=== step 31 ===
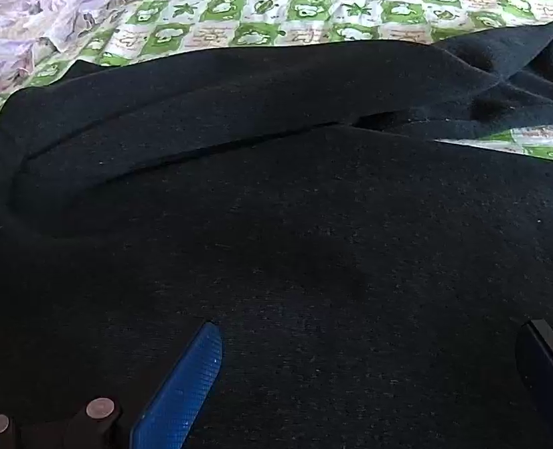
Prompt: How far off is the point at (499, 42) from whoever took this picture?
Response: Its depth is about 21.8 centimetres.

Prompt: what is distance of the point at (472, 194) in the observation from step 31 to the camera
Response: Around 17.2 centimetres.

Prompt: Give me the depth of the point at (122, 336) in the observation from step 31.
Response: Roughly 15.2 centimetres.

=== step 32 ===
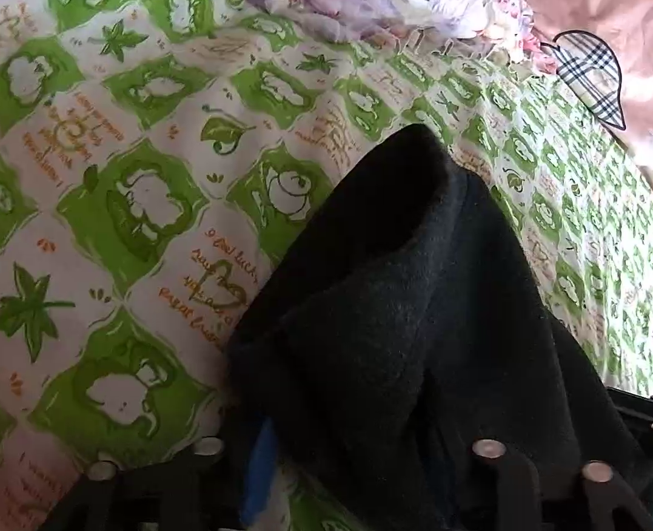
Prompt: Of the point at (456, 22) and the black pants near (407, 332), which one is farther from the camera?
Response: It would be the point at (456, 22).

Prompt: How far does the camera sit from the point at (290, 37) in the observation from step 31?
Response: Depth: 30.3 centimetres.

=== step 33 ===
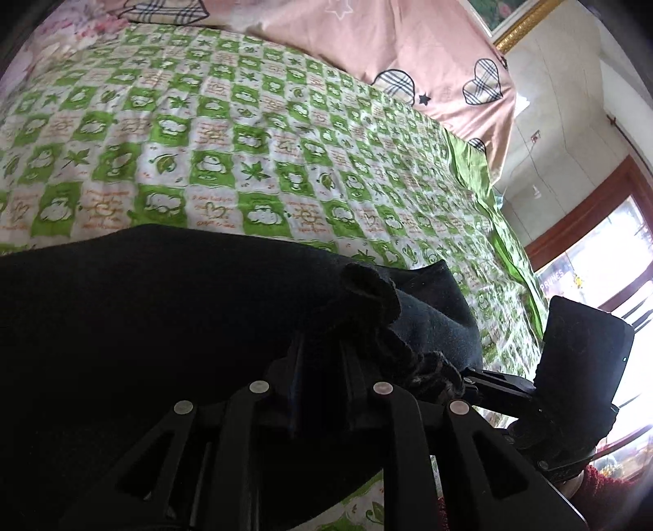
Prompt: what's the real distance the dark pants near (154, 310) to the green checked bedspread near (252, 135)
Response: ~20.7 centimetres

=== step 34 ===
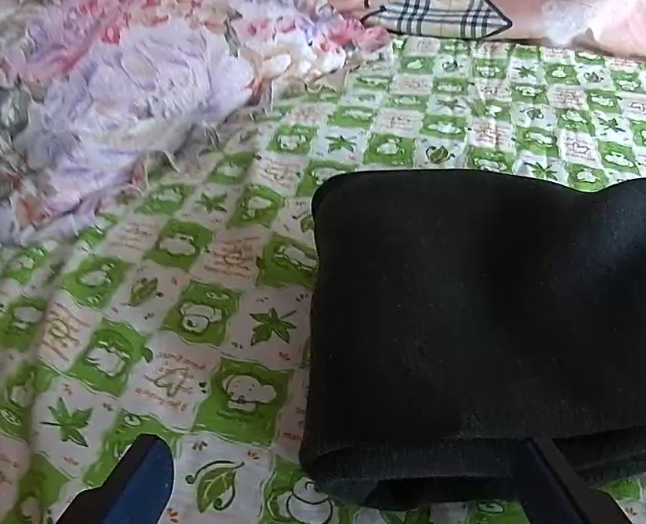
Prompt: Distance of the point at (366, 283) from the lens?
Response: Its depth is about 18.1 centimetres.

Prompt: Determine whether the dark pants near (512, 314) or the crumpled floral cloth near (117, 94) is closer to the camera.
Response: The dark pants sit closer.

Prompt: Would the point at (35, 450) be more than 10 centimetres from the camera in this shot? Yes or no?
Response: yes

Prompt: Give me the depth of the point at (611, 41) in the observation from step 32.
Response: 36.2 centimetres or so.

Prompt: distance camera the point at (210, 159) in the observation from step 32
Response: 13.2 centimetres.

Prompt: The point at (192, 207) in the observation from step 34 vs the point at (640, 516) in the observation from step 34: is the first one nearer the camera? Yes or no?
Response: no

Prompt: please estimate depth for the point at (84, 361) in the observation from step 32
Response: That's 8.6 centimetres.

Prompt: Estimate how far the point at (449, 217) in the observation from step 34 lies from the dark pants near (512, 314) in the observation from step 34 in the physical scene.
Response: ~5.7 centimetres

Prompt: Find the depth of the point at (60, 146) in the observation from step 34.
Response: The point at (60, 146) in the observation from step 34 sits about 34.2 centimetres away.

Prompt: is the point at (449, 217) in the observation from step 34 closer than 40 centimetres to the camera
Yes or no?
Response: yes

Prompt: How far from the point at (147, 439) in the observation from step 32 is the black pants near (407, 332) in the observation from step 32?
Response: Roughly 7.7 centimetres in a straight line.

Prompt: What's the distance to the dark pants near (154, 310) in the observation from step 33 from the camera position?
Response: Looks like 8.8 centimetres.

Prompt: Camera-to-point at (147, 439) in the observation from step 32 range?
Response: 8.6 centimetres from the camera.

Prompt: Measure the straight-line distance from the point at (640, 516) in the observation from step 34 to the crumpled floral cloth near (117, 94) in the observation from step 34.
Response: Best guess: 43.9 centimetres.

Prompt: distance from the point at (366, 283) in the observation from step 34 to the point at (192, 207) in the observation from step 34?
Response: It's about 20.0 centimetres.

